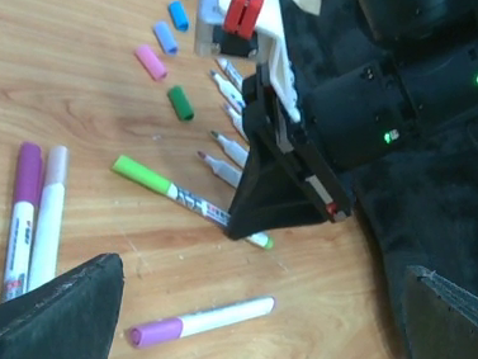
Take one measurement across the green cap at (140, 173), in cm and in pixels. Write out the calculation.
Physical span ≈ 4.0 cm
Opposite edges: (116, 161), (168, 187)
Apparent span = sqrt((168 - 116)^2 + (187 - 161)^2) = 58 px
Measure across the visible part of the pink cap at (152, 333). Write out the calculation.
Physical span ≈ 3.2 cm
Opposite edges: (129, 338), (181, 327)
Apparent span = sqrt((181 - 129)^2 + (338 - 327)^2) = 53 px
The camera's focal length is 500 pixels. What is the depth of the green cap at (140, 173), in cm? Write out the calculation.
Depth = focal length * physical span / apparent span = 500 * 4.0 / 58 = 34.5 cm
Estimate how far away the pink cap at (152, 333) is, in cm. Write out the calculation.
Depth = focal length * physical span / apparent span = 500 * 3.2 / 53 = 30.2 cm
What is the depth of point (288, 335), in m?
0.375
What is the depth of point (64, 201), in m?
0.296
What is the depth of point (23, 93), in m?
0.316
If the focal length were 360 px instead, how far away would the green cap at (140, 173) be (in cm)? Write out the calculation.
Depth = focal length * physical span / apparent span = 360 * 4.0 / 58 = 24.8 cm
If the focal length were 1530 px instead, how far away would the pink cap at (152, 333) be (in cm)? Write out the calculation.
Depth = focal length * physical span / apparent span = 1530 * 3.2 / 53 = 92.4 cm
